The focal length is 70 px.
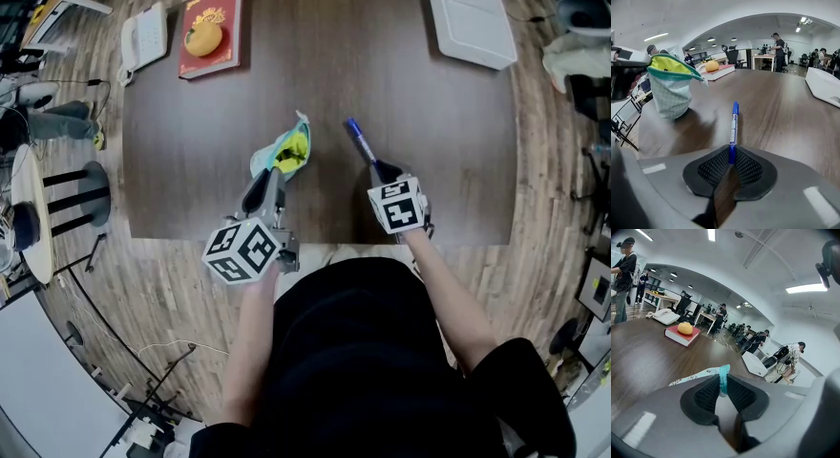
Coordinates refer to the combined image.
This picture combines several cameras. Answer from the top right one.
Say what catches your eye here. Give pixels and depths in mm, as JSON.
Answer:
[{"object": "pen", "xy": [733, 126], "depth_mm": 129}, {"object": "pouch", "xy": [670, 92], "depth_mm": 154}]

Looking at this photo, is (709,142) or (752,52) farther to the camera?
(752,52)

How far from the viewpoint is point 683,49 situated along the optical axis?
11.855 ft

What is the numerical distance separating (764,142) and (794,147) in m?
0.058

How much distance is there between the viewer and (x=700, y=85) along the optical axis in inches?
16.44

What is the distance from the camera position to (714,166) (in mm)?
79

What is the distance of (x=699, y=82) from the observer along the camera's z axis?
48.9 centimetres

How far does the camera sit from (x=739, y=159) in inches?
3.71

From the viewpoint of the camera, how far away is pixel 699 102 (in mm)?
275

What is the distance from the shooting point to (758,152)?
79 mm

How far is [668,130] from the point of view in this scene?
195 millimetres

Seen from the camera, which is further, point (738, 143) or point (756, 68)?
point (756, 68)

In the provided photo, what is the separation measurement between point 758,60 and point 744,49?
1.029 m

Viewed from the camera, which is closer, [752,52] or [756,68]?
[752,52]

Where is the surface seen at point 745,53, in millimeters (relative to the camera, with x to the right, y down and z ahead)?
(625, -2065, 1984)

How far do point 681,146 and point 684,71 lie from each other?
0.587 ft

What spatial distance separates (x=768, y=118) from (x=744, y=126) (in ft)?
0.211

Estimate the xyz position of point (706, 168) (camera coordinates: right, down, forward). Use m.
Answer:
(-0.021, 0.056, 0.068)
